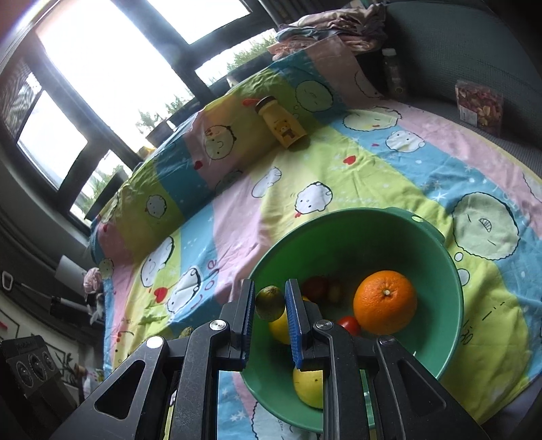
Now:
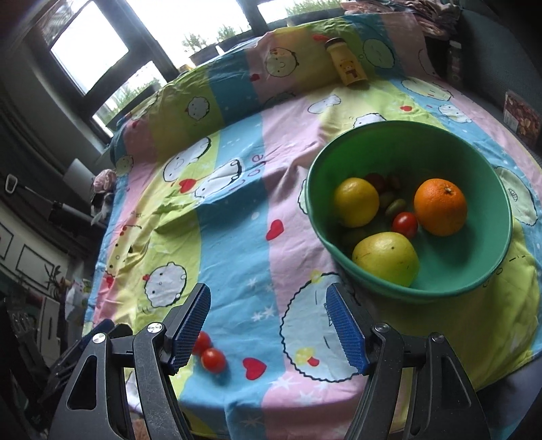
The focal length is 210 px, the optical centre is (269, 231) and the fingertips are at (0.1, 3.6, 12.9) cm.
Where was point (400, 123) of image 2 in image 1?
[328, 216]
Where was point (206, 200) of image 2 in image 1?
[175, 318]
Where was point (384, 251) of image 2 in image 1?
[309, 383]
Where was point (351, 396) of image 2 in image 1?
out of view
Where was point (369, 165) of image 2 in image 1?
[308, 265]
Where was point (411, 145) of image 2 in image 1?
[347, 233]
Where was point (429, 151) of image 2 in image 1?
[367, 232]
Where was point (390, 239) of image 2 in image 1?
[312, 374]
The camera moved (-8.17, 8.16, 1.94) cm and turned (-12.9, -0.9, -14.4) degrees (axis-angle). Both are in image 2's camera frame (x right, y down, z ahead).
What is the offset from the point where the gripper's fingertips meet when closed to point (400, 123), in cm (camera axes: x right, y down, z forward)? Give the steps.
In image 1: (328, 216)
Lens distortion: too large to triangulate
Depth ≈ 18.6 cm
Right of the camera ≈ 15.5 cm
Down from the camera ≈ -12.8 cm
From the fingertips = (right, down, depth) - fingertips = (15.5, -12.8, 18.6) - (0.1, 3.6, 12.9) = (15.4, -16.4, 5.7) cm
Would closing now pinch that exact spot? no
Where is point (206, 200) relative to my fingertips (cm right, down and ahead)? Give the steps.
In image 1: (175, 318)
Lens distortion: too large to triangulate
Depth ≈ 32.2 cm
Right of the camera ≈ -10.1 cm
Down from the camera ≈ -4.9 cm
From the fingertips = (right, down, depth) - fingertips = (-10.1, -4.9, 32.2) - (0.1, 3.6, 12.9) = (-10.2, -8.5, 19.3) cm
Would closing now pinch that exact spot? no
